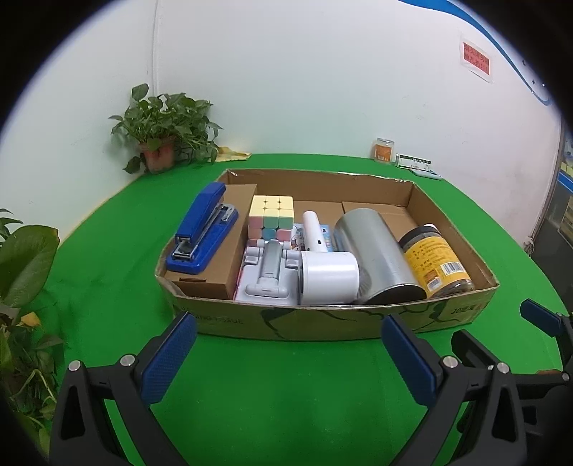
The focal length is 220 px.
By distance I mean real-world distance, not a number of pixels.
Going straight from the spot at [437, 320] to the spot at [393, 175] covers 0.692 metres.
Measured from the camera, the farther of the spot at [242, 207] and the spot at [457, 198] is the spot at [457, 198].
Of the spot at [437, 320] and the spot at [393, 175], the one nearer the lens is the spot at [437, 320].
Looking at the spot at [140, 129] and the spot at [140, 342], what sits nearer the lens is the spot at [140, 342].
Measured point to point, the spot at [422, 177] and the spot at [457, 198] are 0.208 metres apart.
